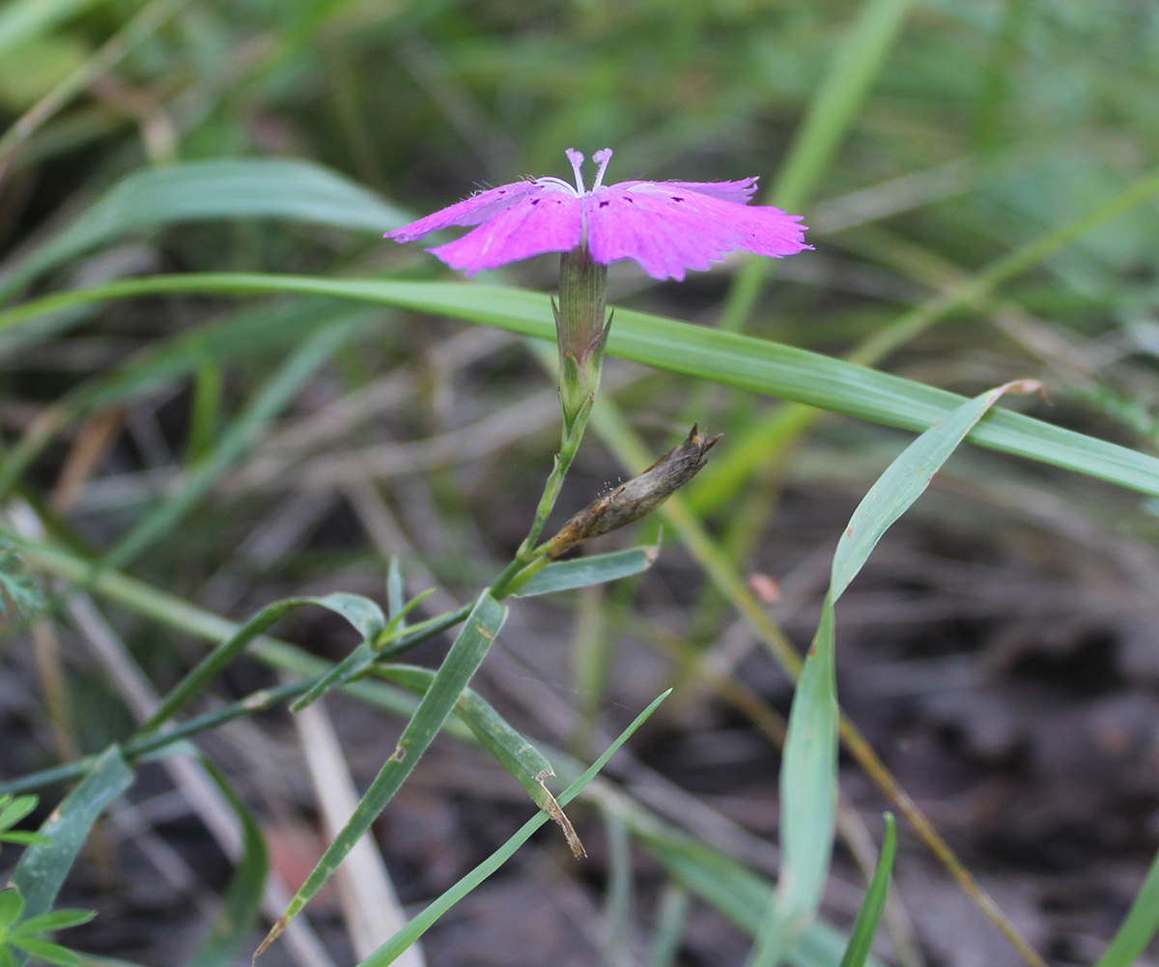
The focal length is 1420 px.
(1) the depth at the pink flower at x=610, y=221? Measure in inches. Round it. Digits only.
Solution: 4
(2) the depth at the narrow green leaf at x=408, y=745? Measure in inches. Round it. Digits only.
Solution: 4
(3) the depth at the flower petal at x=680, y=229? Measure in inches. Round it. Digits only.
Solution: 4
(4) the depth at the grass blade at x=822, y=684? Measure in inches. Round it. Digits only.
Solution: 4
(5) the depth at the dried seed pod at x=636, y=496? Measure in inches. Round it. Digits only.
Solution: 4
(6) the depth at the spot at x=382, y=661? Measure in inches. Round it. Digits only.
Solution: 5
